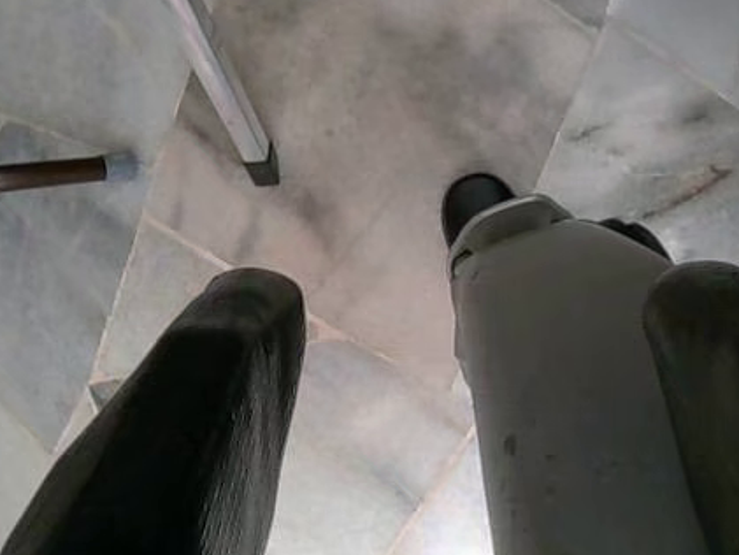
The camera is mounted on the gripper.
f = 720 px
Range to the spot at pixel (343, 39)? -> 58.7cm
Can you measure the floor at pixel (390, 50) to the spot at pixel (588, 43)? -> 16.2cm
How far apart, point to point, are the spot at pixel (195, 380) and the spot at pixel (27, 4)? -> 66.1cm
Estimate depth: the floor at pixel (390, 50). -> 58.4cm
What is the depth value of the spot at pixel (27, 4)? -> 62.2cm
